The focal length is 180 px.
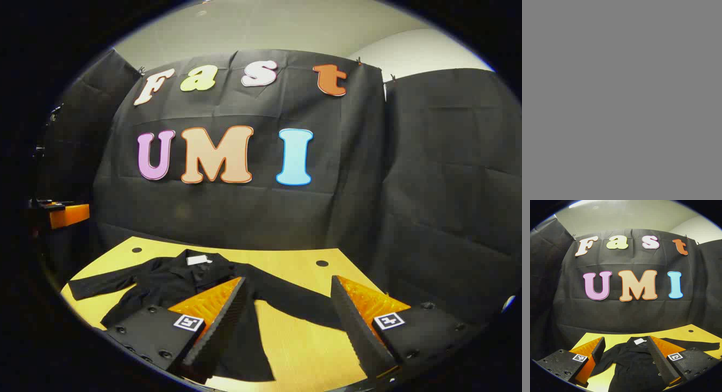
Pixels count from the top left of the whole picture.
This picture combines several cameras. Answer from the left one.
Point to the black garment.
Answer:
(180,282)

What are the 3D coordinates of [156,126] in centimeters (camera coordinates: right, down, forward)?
(-59.8, -45.4, 81.6)

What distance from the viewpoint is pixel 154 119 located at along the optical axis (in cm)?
81.3

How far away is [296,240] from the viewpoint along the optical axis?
2.717ft

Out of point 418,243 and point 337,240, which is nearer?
point 418,243

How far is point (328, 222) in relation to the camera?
818mm

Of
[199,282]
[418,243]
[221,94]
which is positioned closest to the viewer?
[199,282]

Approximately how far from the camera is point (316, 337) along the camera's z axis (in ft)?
0.846

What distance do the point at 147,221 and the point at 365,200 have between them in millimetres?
1172

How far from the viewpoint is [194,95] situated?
79.6 centimetres

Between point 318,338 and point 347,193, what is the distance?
0.729 meters

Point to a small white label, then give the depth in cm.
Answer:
(196,259), 63.4 cm

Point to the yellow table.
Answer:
(295, 348)

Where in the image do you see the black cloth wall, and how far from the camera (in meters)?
[431, 190], 0.535 meters

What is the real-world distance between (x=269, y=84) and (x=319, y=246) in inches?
38.90

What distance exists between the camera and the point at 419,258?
0.540m

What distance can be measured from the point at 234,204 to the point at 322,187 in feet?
1.385

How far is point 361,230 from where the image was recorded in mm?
826

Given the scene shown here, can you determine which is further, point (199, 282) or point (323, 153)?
point (323, 153)

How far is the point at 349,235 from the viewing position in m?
0.827

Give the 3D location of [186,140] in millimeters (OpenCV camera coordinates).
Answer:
(-379, -318, 809)
